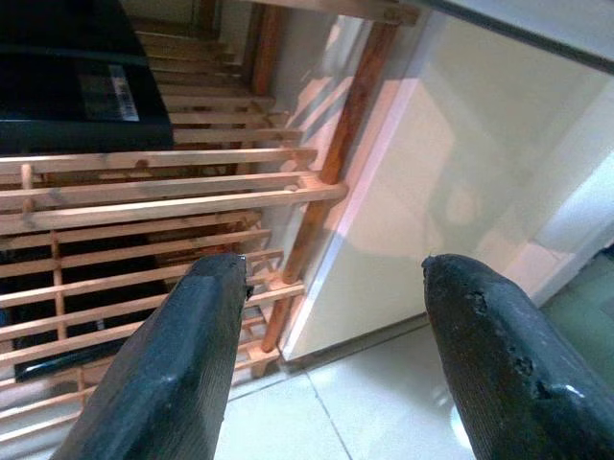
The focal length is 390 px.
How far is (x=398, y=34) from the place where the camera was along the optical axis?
35.0 cm

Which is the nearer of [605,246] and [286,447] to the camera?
[286,447]

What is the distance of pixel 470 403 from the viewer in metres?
0.08

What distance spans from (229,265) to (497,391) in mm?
56

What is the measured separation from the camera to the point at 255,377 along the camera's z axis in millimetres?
750

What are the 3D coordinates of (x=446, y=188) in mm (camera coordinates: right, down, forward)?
(186, -52, 514)

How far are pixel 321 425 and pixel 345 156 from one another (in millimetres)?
519

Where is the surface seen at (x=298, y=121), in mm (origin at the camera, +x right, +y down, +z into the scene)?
(-12, -150, 544)

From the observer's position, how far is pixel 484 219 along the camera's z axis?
64.5cm

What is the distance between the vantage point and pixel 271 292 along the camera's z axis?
0.59 meters

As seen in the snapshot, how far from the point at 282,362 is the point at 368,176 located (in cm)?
50.0

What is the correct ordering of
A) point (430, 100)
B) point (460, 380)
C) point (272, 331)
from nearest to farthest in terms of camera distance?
point (460, 380) → point (430, 100) → point (272, 331)

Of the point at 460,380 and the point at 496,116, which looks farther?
the point at 496,116

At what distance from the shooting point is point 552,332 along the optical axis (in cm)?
6.3

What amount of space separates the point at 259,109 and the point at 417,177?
0.26 meters

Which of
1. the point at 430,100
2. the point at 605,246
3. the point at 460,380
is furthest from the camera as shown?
the point at 605,246

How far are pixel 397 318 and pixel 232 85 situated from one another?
557 millimetres

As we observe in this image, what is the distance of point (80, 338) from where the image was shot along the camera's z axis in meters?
0.43

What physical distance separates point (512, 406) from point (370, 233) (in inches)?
18.25

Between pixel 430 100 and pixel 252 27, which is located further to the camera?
pixel 252 27

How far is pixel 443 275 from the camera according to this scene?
0.09 metres

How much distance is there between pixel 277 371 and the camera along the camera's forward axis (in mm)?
771

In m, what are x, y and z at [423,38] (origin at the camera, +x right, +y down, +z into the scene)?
(0.102, -0.166, 0.336)
